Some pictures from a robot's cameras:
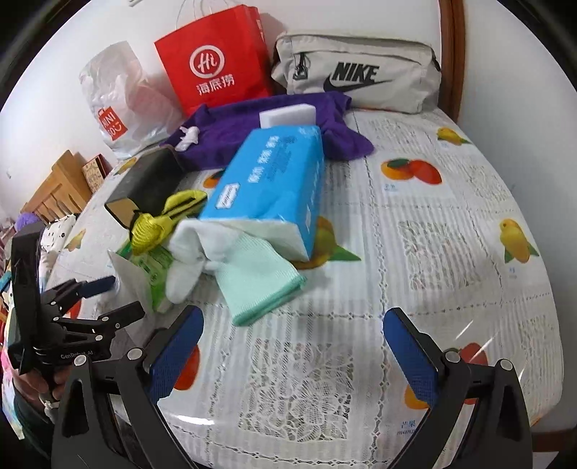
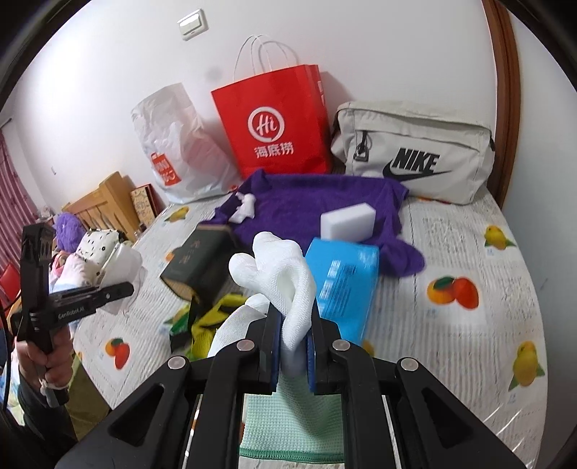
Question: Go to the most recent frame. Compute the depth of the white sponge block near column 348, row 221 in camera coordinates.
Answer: 29.9cm.

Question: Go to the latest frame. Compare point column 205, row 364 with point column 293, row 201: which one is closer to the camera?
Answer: Point column 205, row 364.

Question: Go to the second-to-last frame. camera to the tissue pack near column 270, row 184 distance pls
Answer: 17.5cm.

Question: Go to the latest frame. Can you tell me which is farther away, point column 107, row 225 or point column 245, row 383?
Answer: Point column 107, row 225.

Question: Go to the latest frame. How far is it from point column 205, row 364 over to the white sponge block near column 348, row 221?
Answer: 26.5cm.

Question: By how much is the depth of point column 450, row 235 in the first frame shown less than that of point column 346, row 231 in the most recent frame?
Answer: 12.1cm.

